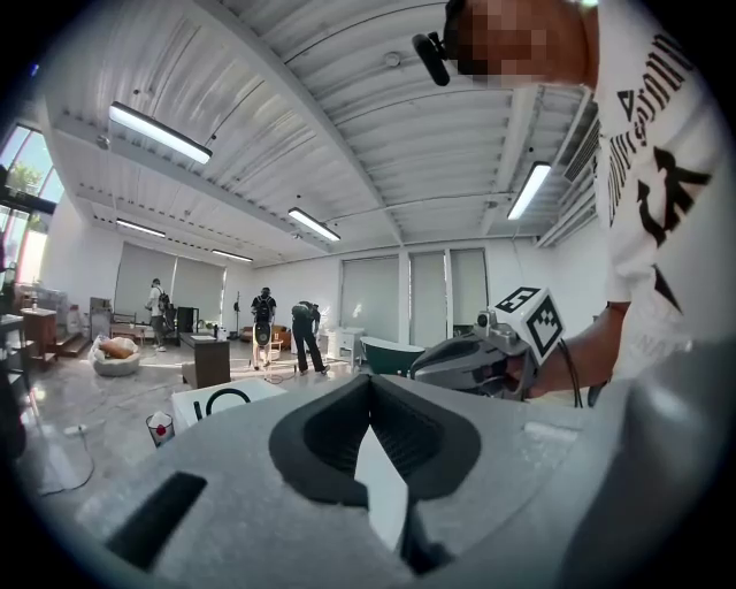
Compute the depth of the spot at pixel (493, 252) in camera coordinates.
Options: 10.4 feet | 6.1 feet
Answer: 10.4 feet
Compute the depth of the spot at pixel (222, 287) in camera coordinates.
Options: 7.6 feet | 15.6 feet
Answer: 15.6 feet
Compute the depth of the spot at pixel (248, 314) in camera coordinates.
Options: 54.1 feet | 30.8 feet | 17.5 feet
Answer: 17.5 feet
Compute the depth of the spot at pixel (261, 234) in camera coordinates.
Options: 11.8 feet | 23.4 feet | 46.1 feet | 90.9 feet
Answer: 11.8 feet
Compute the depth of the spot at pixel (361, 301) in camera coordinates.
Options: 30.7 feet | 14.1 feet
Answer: 14.1 feet
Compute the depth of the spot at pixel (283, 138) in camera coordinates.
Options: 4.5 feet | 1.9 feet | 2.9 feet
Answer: 4.5 feet
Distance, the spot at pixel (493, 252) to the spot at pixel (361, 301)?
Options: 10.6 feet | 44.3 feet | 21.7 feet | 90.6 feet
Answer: 10.6 feet
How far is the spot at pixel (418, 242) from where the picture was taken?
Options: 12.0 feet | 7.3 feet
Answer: 12.0 feet
